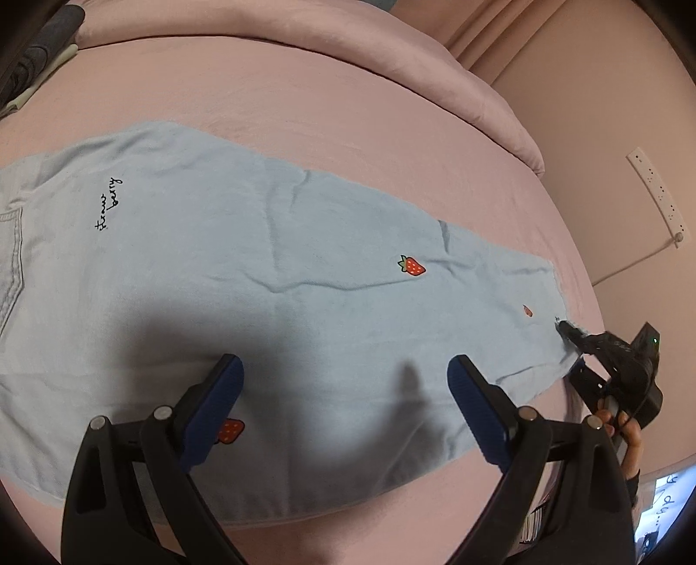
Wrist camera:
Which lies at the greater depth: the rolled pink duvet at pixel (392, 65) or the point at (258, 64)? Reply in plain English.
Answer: Looks like the rolled pink duvet at pixel (392, 65).
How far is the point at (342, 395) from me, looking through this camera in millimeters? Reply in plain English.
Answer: It's roughly 118 millimeters from the lens.
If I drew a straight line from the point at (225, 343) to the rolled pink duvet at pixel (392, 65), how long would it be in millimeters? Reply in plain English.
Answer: My estimate is 492 millimeters.
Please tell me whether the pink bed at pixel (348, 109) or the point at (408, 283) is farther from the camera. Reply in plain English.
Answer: Probably the pink bed at pixel (348, 109).
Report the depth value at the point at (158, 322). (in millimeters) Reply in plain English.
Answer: 94 millimeters or so.
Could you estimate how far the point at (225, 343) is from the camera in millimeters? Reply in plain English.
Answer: The depth is 106 millimeters.
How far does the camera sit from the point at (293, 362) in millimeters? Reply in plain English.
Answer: Looks like 116 millimeters.
